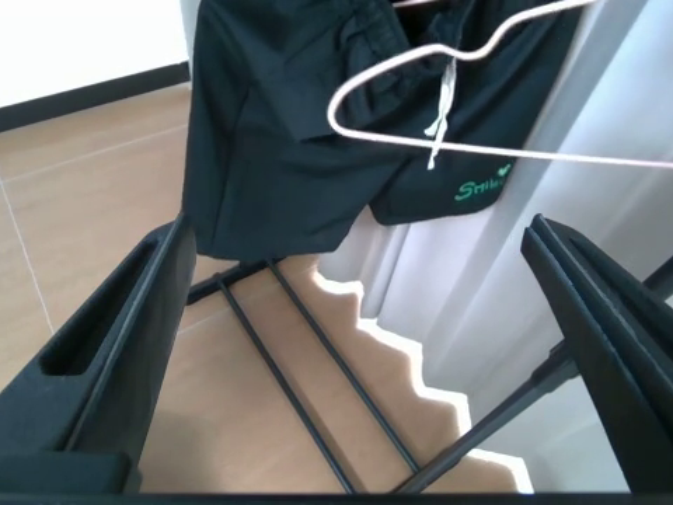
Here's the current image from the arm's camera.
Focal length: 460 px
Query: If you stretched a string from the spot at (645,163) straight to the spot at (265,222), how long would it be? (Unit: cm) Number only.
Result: 52.7
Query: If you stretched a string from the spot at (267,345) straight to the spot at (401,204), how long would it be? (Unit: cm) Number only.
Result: 76.1
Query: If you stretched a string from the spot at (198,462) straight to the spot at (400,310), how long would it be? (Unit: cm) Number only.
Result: 62.6
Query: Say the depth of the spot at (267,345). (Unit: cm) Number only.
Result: 127.7
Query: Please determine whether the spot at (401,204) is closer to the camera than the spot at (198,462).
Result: yep
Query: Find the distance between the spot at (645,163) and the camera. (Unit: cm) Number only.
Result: 55.3
